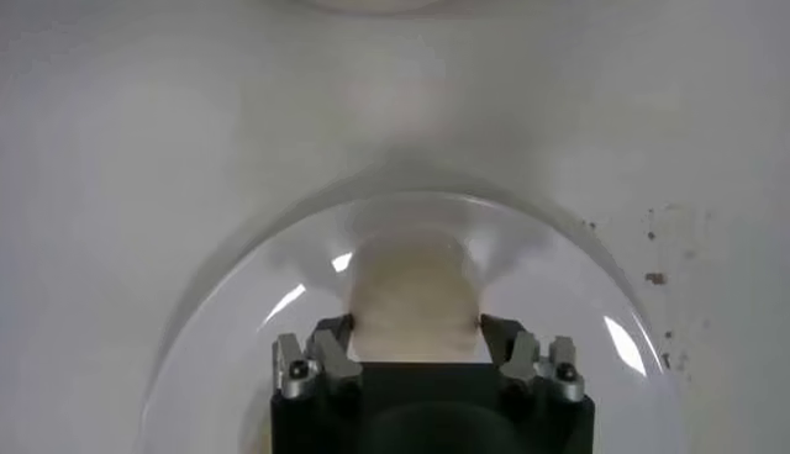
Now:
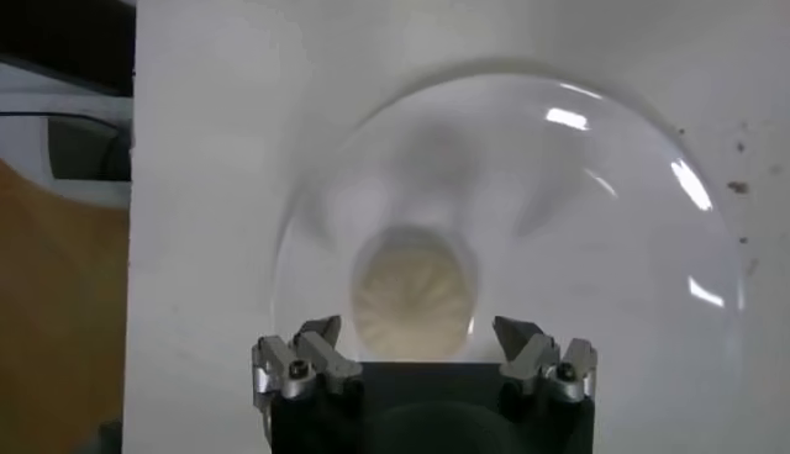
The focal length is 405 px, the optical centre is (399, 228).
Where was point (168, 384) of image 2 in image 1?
out of view
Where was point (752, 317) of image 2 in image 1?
[688, 416]
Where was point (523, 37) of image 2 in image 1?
[417, 139]
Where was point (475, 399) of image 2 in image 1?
on the gripper
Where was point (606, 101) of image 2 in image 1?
[509, 207]
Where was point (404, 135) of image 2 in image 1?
[286, 266]
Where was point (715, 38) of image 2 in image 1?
[611, 128]
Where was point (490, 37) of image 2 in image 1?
[381, 142]
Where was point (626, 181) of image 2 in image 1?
[541, 288]
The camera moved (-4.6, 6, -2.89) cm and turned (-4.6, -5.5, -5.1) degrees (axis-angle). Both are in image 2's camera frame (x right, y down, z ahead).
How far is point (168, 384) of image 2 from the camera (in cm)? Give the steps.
Match in image 1: out of view, so can't triangulate
Estimated depth ~ 29.2 cm
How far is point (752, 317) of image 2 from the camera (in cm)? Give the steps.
Match in image 1: (688, 416)
Lens distortion: small
Corrected for the turn = (688, 416) rotated by (4.6, 5.5, 5.1) degrees = (721, 417)
Disparity in y = 417 - 317 = 100 px
Pixels from centre = 417 - 228 = 189 px
Depth = (focal length * move down - pixels from centre * move ahead) / disparity = (405 * 6 - 189 * (-2.89)) / 100 = (2430 - (-546.21)) / 100 = 2976.21 / 100 = 29.8 cm
